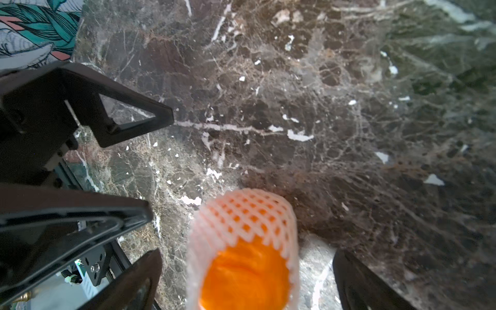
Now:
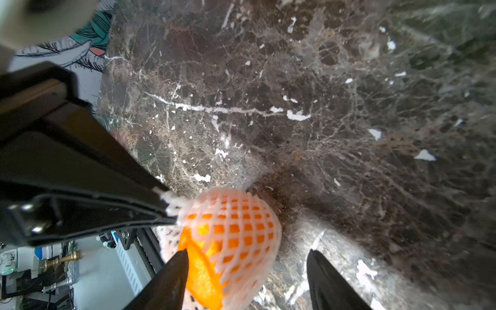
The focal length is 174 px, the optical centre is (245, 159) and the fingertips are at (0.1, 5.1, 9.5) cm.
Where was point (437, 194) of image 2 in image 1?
[448, 219]
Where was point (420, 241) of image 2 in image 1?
[435, 268]
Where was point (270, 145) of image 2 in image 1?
[270, 166]
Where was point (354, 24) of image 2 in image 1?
[354, 47]
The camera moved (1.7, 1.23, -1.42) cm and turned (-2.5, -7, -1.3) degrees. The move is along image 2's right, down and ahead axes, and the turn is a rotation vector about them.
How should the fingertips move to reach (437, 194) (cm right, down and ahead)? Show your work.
Same point in image 1: (448, 219)
Lens distortion: small
With the camera's turn undone = (448, 219) rotated by (2.5, 7, 1.3) degrees = (501, 226)
Disparity in x = 501 - 437 = 64 px
Pixels from centre = 501 - 245 = 256 px
Depth = (focal length × move right - pixels from centre × move ahead) / disparity = (174 × 1.7 - 256 × (-1.42)) / 64 = (295.8 - (-363.52)) / 64 = 659.32 / 64 = 10.3 cm
Right of the camera ≈ 11.4 cm
Down from the camera ≈ 1.9 cm
From the fingertips = (right, down, depth) - fingertips = (11.4, 1.9, 10.3) - (0.1, 5.1, 9.5) = (11.3, -3.2, 0.8) cm
If I closed now, would that point be between the fingertips? no
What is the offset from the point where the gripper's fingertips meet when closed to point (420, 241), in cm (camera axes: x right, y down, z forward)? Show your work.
Same point in image 1: (435, 268)
Lens distortion: small
With the camera's turn undone = (435, 268) rotated by (2.5, 7, 1.3) degrees = (479, 279)
Disparity in x = 479 - 420 = 59 px
Pixels from centre = 479 - 245 = 234 px
Depth = (focal length × move right - pixels from centre × move ahead) / disparity = (174 × 1.7 - 234 × (-1.42)) / 59 = (295.8 - (-332.28)) / 59 = 628.08 / 59 = 10.6 cm
Right of the camera ≈ 10.7 cm
Down from the camera ≈ 4.7 cm
From the fingertips = (right, down, depth) - fingertips = (10.7, 4.7, 10.6) - (0.1, 5.1, 9.5) = (10.6, -0.4, 1.1) cm
If I closed now, would that point be between the fingertips? no
